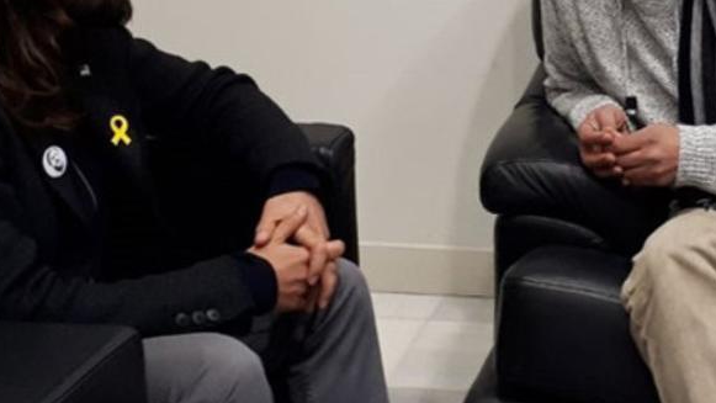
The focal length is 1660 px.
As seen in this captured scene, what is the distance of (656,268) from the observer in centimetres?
222

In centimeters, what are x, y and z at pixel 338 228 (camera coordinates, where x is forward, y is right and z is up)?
(238, -3, -4)

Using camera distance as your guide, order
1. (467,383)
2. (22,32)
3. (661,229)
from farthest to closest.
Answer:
(467,383), (661,229), (22,32)

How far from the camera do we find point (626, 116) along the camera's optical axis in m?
2.49

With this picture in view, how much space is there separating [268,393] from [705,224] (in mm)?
739

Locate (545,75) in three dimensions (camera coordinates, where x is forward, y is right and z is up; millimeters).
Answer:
(2796, 315, 211)

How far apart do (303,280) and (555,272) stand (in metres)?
0.45

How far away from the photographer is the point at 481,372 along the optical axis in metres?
2.50

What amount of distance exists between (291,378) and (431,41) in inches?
53.2

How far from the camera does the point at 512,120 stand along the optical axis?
265 centimetres

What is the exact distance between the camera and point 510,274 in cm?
233

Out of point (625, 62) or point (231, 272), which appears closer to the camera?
point (231, 272)

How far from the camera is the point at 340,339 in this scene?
6.92 ft

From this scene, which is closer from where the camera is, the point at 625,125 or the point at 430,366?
the point at 625,125

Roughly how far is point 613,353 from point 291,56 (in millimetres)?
1342

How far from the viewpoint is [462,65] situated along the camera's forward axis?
10.9 ft

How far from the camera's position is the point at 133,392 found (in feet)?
5.57

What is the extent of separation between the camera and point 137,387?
171 cm

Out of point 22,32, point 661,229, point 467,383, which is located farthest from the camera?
point 467,383

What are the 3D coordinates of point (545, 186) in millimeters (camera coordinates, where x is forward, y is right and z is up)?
(2442, 276, 22)

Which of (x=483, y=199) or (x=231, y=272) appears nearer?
(x=231, y=272)

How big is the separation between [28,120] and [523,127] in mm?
915

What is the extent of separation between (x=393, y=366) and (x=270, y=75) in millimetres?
708
